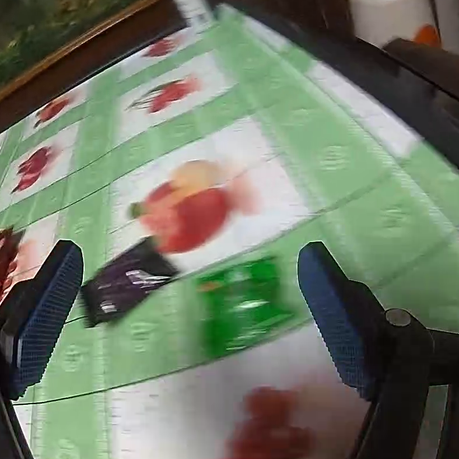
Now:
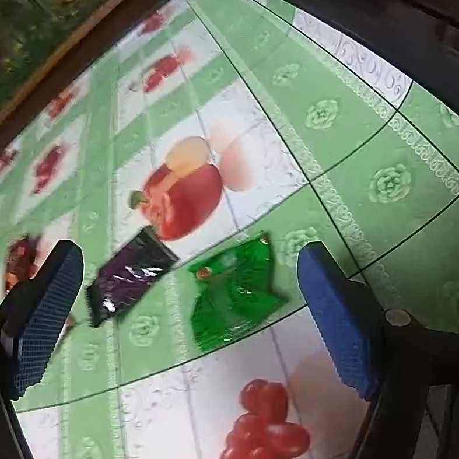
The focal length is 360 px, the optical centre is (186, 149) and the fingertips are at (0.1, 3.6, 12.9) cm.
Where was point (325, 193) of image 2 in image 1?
[330, 225]
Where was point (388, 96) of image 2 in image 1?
[394, 149]
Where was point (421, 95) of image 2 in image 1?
[423, 152]
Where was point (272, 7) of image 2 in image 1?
[287, 55]
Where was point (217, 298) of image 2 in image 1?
[221, 310]
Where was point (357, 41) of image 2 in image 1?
[370, 98]
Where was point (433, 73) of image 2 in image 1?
[436, 135]
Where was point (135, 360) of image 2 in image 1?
[128, 364]
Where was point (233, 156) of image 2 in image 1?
[243, 183]
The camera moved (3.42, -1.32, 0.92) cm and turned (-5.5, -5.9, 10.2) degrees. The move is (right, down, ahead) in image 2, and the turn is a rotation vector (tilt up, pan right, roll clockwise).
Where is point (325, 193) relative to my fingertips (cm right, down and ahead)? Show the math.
Same point in image 1: (330, 225)
Lens distortion: too large to triangulate
Depth ≈ 16.7 cm
Right of the camera ≈ 6.8 cm
Down from the camera ≈ 2.2 cm
From the fingertips = (right, down, depth) − fingertips = (6.8, 2.2, 16.7) − (0.1, 3.6, 12.9) = (6.7, -1.4, 3.8) cm
Between the fingers? no
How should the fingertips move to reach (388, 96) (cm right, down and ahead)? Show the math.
Same point in image 1: (394, 149)
Lens distortion: too large to triangulate
Depth ≈ 16.7 cm
Right of the camera ≈ 10.7 cm
Down from the camera ≈ -2.8 cm
From the fingertips = (right, down, depth) − fingertips = (10.7, -2.8, 16.7) − (0.1, 3.6, 12.9) = (10.6, -6.4, 3.8) cm
Between the fingers? no
